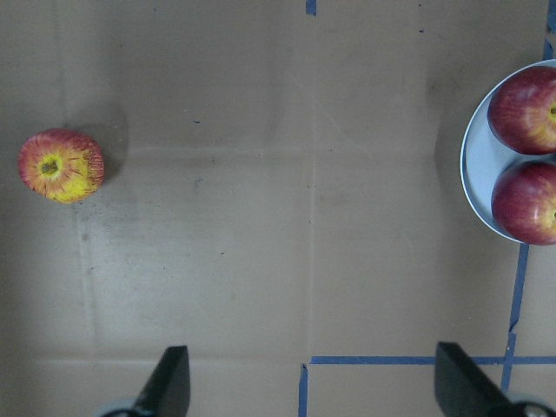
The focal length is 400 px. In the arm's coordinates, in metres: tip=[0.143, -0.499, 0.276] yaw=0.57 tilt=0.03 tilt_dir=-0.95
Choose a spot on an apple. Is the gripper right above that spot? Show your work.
Apple: pixel (61, 162)
Spot straight below the gripper: (292, 228)
Error right in the picture ≈ -0.209 m
Error up in the picture ≈ 0.078 m
Picture right, in the arm's axes = (cos(yaw), sin(yaw)) = (cos(0.57), sin(0.57)) = (0.842, 0.540)
Picture up, in the arm's axes = (-sin(yaw), cos(yaw)) = (-0.540, 0.842)
Move = error right × picture right + error up × picture up = -0.209 × (0.842, 0.540) + 0.078 × (-0.540, 0.842) = (-0.218, -0.047) m
Goal = tip + move = (0.143, -0.499) + (-0.218, -0.047) = (-0.075, -0.546) m
Length of the move = √((-0.218)² + (-0.047)²) = 0.223 m
Lined up (within 0.02 m)? 0.223 ≥ 0.02, so no
